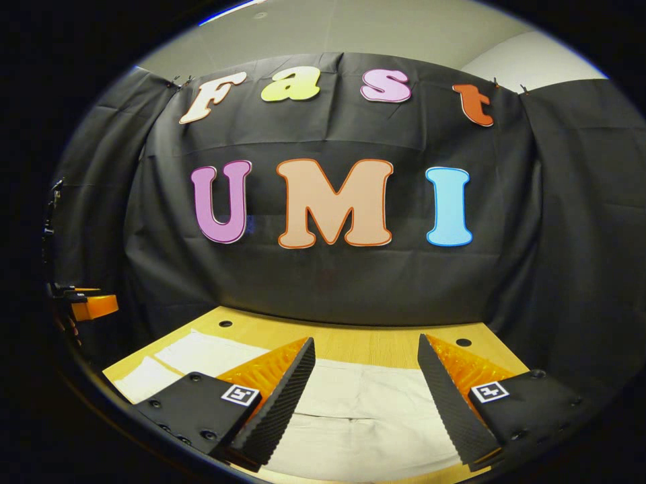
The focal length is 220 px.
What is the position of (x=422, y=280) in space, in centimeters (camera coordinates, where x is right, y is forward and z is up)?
(30.9, 61.1, -13.9)

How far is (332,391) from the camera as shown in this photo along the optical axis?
361 mm

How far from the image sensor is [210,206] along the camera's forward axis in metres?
0.670

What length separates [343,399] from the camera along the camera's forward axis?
0.331m

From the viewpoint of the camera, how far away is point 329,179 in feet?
1.972

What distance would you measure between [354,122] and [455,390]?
716mm

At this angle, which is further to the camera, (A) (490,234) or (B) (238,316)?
(B) (238,316)

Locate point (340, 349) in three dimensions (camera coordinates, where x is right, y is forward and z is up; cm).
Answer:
(3.8, 54.8, -34.9)

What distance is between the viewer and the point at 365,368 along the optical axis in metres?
0.441

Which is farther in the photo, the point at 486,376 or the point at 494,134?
the point at 494,134

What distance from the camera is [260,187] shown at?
0.630 metres

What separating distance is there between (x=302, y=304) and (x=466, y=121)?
922 mm

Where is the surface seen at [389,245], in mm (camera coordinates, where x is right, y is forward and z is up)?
(193, 608, -12)

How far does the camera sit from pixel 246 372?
0.099 meters

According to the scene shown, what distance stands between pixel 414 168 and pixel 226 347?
0.817 meters

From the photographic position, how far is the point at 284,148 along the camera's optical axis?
23.93 inches

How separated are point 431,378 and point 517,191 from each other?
771mm

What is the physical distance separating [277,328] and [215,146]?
0.743 metres

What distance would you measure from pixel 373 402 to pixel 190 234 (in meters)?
0.809

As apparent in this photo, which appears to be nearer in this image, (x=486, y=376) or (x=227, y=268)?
(x=486, y=376)

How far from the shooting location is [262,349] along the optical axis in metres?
0.525
